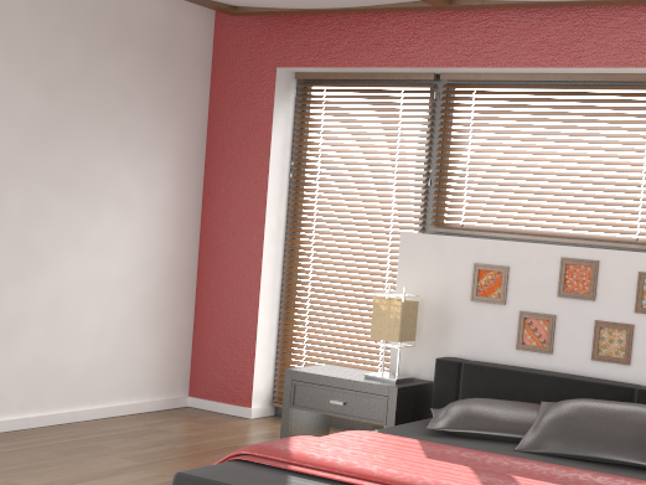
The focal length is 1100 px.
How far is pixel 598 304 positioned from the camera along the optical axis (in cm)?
533

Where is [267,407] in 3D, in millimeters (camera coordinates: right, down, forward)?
(-342, 1014, 6756)

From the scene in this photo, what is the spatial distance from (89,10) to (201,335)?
2.04 m

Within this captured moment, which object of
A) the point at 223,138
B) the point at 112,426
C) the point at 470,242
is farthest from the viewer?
the point at 223,138

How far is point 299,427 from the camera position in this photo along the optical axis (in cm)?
592

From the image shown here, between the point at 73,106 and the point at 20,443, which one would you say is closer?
the point at 20,443

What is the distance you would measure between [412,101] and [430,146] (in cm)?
31

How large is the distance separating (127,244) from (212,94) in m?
1.13

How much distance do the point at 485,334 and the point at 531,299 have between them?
1.04 feet

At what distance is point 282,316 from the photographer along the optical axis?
676 centimetres

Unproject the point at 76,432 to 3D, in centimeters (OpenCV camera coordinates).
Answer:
(-130, 101, 590)

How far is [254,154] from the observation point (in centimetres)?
671

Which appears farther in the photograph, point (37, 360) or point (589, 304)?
point (37, 360)

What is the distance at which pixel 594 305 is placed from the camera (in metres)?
5.35

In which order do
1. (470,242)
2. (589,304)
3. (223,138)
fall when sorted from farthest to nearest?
1. (223,138)
2. (470,242)
3. (589,304)

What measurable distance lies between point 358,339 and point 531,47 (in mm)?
1943

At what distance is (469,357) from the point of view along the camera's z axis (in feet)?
18.8

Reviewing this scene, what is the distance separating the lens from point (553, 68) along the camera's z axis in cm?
566

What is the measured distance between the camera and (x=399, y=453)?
13.6ft

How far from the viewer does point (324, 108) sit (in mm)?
6644

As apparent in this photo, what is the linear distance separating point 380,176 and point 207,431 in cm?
175

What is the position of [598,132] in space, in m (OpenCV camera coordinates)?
(1.44, -0.58, 5.72)
